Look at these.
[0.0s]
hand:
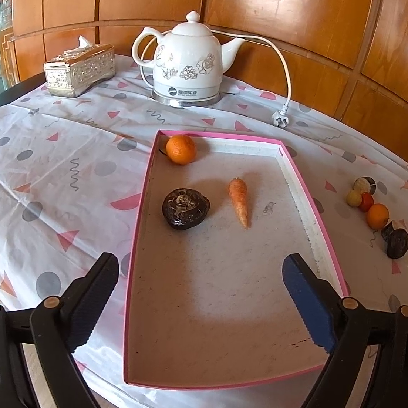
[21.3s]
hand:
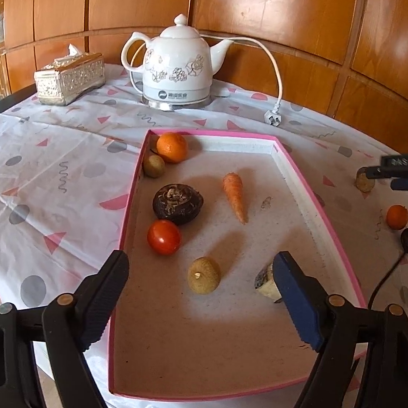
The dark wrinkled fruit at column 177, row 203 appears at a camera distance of 20.3 cm.
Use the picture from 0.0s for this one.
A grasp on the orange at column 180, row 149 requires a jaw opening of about 4.3 cm.
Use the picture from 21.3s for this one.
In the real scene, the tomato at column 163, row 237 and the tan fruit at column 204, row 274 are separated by 4.5 cm, point to point.
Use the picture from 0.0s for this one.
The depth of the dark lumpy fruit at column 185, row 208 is 21.9 cm.
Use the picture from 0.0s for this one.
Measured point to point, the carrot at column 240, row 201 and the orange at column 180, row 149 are 9.8 cm apart.
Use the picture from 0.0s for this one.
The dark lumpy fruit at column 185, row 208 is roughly 4.4 cm across.
